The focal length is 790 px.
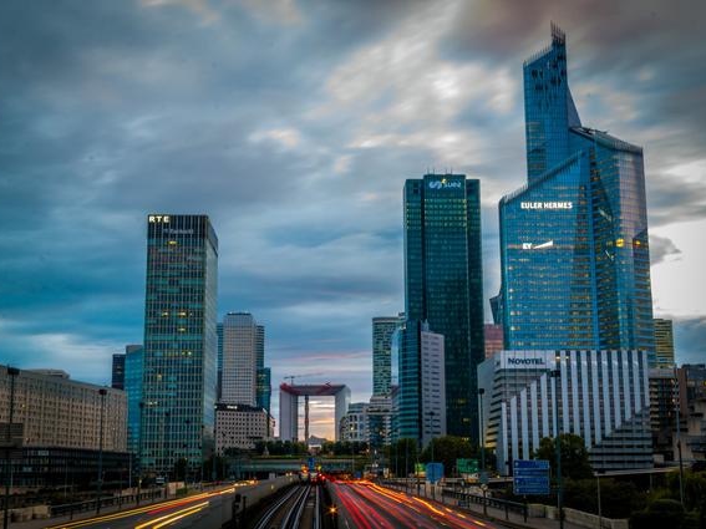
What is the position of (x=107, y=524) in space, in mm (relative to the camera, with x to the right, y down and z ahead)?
(-20458, 21691, 65830)

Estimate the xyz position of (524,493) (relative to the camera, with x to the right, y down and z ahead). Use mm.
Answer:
(15854, 21134, 73437)

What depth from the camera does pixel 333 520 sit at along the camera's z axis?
58.6 meters

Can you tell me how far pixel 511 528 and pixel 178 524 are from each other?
2714 centimetres

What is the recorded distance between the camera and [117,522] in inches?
2710

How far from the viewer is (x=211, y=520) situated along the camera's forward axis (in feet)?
150

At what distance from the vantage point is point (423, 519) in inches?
2957

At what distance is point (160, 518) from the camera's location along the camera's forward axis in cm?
7237

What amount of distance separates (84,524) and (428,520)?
30.5 meters

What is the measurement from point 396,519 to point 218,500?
101 feet

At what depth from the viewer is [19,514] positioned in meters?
68.5

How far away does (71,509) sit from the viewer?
71878 mm

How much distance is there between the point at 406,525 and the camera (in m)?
67.7

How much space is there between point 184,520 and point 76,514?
17954 mm

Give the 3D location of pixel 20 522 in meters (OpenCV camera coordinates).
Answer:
(-28.35, 21.97, 67.21)

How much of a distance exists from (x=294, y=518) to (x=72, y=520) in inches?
824

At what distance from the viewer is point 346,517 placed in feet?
256
